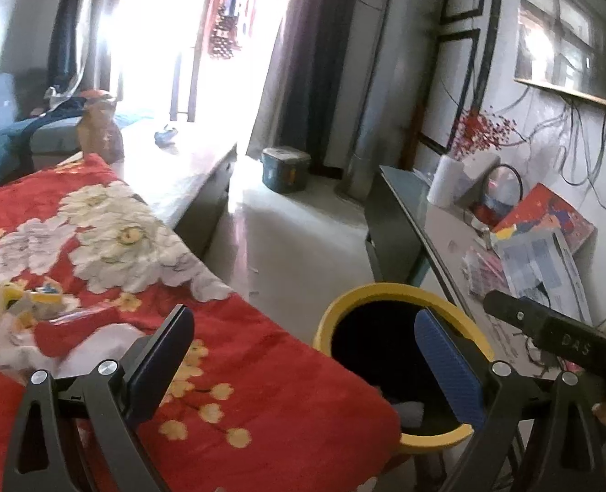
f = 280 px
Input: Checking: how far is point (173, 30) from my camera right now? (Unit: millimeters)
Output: About 1719 mm.
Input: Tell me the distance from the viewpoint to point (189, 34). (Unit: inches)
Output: 67.8 in, roughly.
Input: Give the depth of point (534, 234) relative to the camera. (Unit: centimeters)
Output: Maybe 59.2 cm.
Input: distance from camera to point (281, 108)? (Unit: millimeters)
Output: Maybe 1815 mm.
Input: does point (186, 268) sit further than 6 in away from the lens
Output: Yes
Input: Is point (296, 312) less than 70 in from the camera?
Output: Yes
